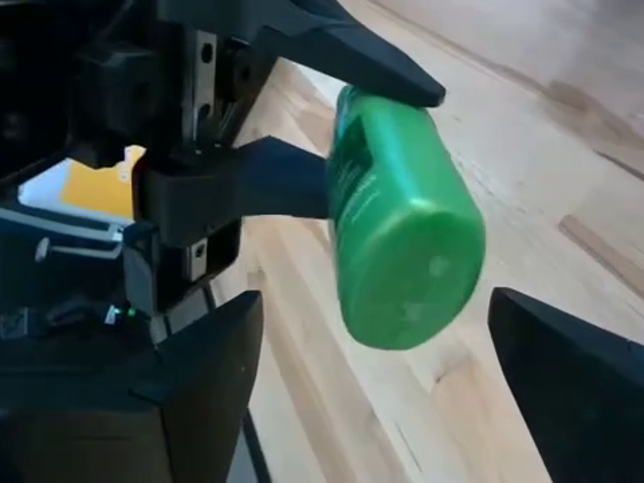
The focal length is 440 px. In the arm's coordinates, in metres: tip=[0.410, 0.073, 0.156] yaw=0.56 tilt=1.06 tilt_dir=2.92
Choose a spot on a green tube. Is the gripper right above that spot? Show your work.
Green tube: pixel (407, 220)
Where the gripper would land: (633, 344)
Error right in the image ≈ 0.031 m, after correcting for the viewing angle (in raw pixels, the point is left of the landing spot)
Error up in the image ≈ 0.010 m
Image right, in the arm's axes = (cos(yaw), sin(yaw)) = (cos(0.56), sin(0.56)) = (0.847, 0.531)
Image up, in the arm's axes = (-sin(yaw), cos(yaw)) = (-0.531, 0.847)
Move = error right × image right + error up × image up = 0.031 × (0.847, 0.531) + 0.010 × (-0.531, 0.847) = (0.021, 0.025) m
Target = tip + move = (0.410, 0.073) + (0.021, 0.025) = (0.431, 0.098) m
Distance to move = √(0.021² + 0.025²) = 0.033 m
Lined up (within 0.02 m)? 0.033 ≥ 0.02, so no
